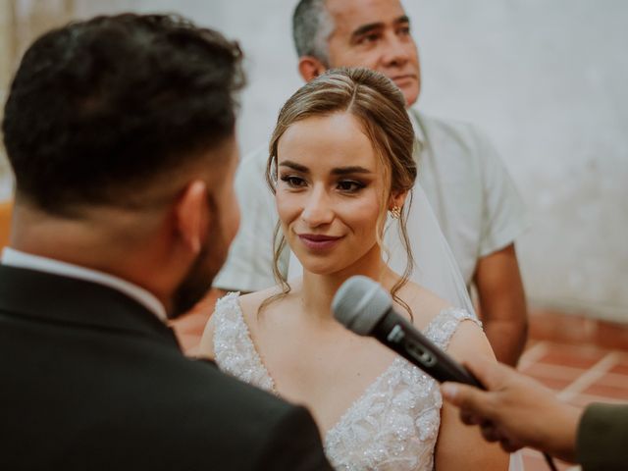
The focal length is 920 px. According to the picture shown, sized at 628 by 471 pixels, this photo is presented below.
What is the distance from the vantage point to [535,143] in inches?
220

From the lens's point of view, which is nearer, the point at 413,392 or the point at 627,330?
the point at 413,392

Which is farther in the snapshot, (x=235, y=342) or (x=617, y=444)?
(x=235, y=342)

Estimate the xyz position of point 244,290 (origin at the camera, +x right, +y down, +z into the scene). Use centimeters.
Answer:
(-23, 18, 305)

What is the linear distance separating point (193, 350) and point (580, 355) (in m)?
2.18

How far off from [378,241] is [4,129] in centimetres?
110

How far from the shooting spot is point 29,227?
1.28m

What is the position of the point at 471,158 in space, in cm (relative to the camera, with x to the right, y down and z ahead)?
(54, -27, 319)

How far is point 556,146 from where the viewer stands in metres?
5.53

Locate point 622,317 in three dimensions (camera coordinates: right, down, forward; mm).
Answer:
(1801, 478, 5391)

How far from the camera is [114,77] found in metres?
1.23

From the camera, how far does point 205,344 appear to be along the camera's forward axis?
8.02ft

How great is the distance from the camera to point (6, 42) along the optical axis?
6551mm

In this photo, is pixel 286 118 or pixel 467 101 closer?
pixel 286 118

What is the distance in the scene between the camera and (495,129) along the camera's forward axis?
224 inches

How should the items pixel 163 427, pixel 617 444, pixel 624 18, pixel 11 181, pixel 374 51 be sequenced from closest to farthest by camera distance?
pixel 163 427, pixel 617 444, pixel 374 51, pixel 624 18, pixel 11 181

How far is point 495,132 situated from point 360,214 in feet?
12.2

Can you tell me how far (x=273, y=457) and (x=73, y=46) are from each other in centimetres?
62

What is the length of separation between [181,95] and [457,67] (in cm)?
469

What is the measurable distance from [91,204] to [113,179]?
5 cm

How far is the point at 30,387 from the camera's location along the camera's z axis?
120 centimetres

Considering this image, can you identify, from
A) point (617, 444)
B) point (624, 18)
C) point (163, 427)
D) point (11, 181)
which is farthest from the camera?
point (11, 181)

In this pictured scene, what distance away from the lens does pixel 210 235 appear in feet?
4.48
